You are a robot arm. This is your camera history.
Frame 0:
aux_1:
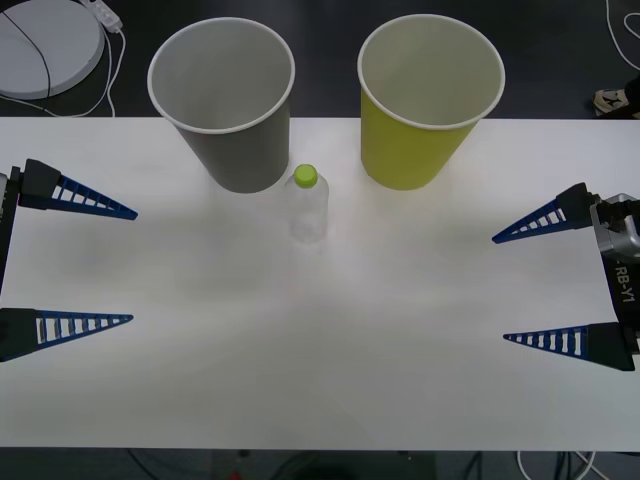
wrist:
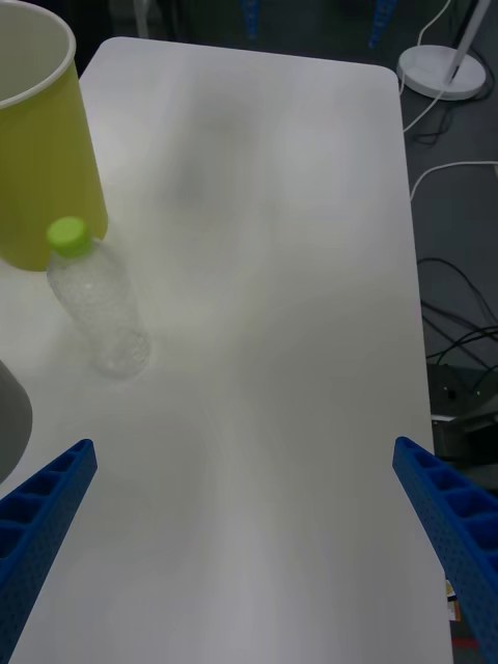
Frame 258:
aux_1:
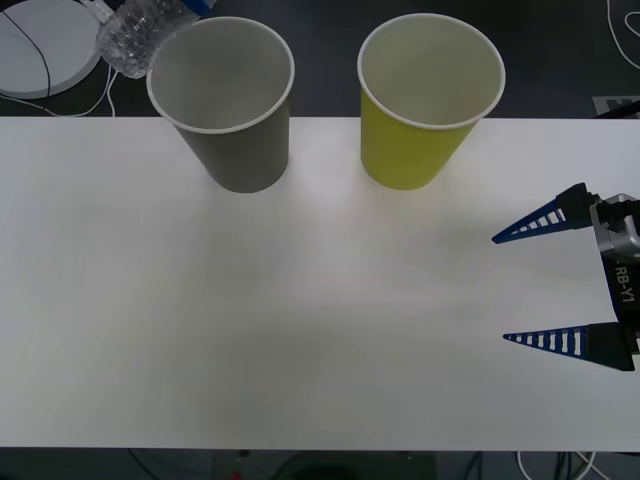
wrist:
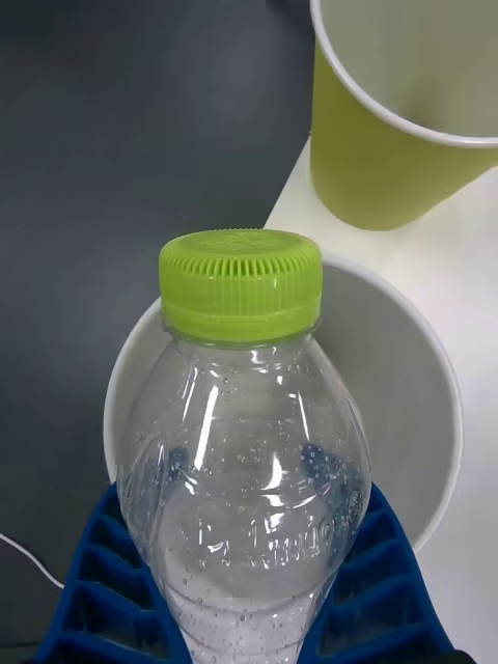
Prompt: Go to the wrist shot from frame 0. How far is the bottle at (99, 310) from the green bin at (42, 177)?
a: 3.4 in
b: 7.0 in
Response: b

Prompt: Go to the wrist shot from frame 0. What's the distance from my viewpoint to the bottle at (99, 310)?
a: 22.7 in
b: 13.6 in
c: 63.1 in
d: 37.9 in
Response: b

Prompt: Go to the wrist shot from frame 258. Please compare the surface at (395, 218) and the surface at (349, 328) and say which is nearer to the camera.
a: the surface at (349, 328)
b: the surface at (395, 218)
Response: a

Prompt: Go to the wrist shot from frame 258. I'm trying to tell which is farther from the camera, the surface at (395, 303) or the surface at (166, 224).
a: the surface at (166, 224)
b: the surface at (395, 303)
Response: a

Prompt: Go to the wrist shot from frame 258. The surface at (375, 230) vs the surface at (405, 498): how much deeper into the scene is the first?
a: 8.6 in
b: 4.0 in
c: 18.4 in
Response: a

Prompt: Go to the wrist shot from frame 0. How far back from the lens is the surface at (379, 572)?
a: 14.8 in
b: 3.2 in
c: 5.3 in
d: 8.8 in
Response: a

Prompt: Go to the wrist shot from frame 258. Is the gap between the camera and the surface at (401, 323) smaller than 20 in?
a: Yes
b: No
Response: a

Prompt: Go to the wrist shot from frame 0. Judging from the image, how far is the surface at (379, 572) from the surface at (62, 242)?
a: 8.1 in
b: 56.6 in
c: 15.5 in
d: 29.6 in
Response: c

